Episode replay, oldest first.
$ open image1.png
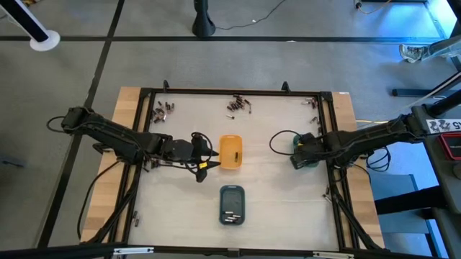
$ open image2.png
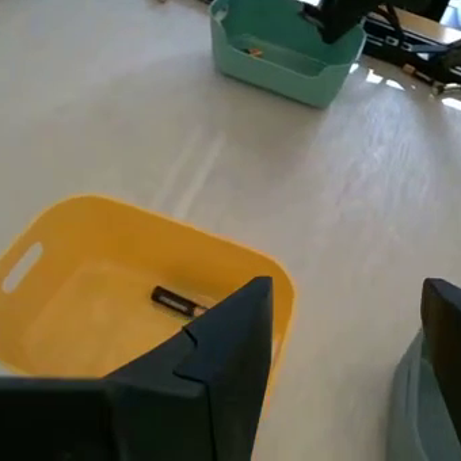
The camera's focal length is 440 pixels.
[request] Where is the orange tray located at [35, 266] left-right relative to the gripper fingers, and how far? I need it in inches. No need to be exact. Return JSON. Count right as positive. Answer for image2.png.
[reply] {"right_in": -6}
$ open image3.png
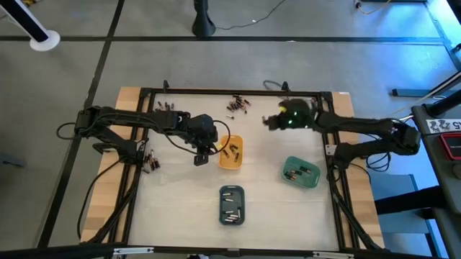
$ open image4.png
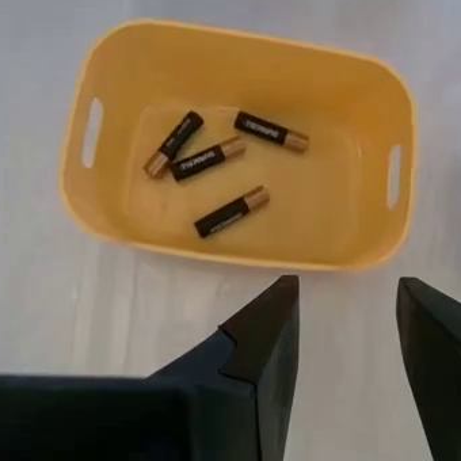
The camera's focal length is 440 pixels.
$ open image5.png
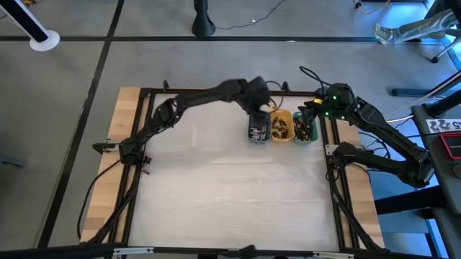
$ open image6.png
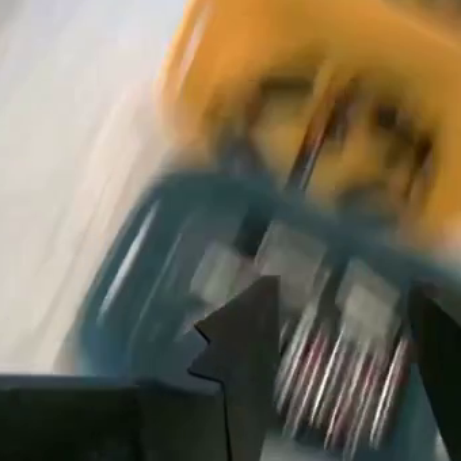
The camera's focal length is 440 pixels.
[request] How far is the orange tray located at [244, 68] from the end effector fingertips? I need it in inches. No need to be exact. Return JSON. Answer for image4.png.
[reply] {"result_in": 6}
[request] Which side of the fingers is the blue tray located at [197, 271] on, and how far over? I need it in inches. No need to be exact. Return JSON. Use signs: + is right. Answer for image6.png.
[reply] {"right_in": -2}
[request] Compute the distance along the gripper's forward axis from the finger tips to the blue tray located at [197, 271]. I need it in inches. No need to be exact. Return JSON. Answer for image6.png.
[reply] {"result_in": 3}
